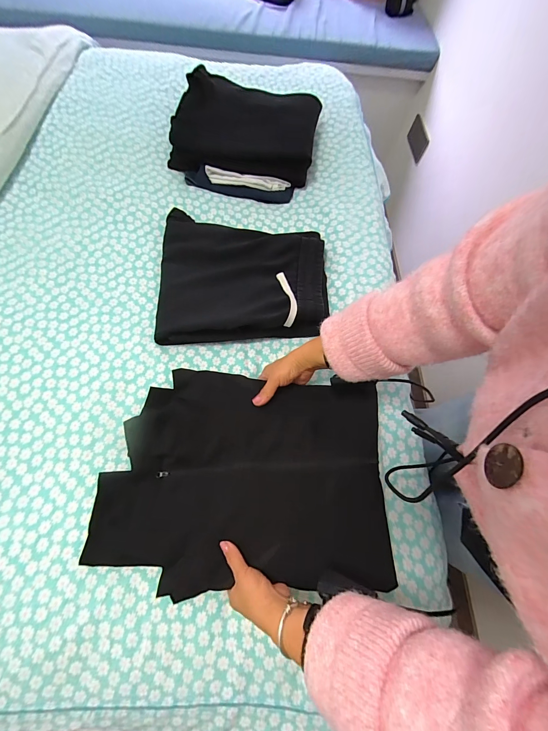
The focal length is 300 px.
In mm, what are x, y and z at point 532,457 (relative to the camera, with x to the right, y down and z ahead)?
(164, 58, 190)

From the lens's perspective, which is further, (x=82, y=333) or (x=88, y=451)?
(x=82, y=333)

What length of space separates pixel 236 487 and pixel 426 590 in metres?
0.31

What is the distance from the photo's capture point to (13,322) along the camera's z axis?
548 millimetres

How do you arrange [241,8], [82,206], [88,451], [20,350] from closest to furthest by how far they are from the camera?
1. [88,451]
2. [20,350]
3. [82,206]
4. [241,8]

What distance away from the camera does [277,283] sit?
1.932 ft

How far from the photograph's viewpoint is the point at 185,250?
616mm

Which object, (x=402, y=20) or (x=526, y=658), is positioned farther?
(x=402, y=20)

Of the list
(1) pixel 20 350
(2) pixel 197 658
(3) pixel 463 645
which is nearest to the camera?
(3) pixel 463 645

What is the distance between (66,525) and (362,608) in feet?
1.37

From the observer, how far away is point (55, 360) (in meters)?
0.53

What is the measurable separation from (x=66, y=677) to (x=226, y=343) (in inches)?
20.40

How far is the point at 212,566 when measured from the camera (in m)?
0.41

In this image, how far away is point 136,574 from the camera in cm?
42.7

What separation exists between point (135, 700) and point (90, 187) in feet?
2.99

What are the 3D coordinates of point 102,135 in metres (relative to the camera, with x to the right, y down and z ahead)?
(-0.409, -0.549, 0.716)

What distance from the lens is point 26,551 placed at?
0.42 meters

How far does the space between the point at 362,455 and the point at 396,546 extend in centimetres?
14.2

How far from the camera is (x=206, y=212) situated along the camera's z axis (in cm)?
69.7

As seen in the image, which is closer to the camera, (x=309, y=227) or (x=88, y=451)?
(x=88, y=451)

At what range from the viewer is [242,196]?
0.72m

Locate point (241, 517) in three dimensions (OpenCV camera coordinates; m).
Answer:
(-0.047, 0.222, 0.438)

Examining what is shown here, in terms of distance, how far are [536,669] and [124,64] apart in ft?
4.28
